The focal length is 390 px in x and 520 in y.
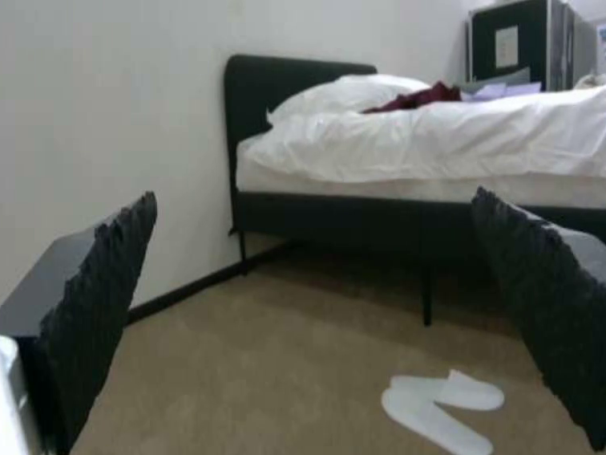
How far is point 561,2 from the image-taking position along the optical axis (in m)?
4.130

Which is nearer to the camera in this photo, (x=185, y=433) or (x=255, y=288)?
(x=185, y=433)

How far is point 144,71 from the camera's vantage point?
1.591m

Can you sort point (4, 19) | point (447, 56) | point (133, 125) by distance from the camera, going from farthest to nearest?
1. point (447, 56)
2. point (133, 125)
3. point (4, 19)

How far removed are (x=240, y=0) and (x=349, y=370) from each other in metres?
1.474

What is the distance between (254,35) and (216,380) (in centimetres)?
138.2

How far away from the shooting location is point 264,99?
6.664 feet

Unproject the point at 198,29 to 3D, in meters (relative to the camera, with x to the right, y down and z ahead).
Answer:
(-0.484, -0.687, 1.774)

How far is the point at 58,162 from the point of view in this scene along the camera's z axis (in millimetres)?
1365

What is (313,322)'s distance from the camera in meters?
1.476

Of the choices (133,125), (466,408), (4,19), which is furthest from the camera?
(133,125)

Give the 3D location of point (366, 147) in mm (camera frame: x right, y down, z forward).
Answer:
(227, -217, 1417)

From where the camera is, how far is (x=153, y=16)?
1602mm

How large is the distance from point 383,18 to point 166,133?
200.4 cm

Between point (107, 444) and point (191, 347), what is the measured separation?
0.432 m

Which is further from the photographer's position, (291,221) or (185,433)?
(291,221)

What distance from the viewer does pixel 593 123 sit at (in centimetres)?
98.5

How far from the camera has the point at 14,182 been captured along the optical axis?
1.266m

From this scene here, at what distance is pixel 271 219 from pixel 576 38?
4.753 meters

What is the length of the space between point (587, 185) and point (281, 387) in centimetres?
89.7

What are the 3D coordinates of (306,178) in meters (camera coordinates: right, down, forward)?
(0.014, -0.151, 1.615)

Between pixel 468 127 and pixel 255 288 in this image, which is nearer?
pixel 468 127

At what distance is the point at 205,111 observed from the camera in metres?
1.829
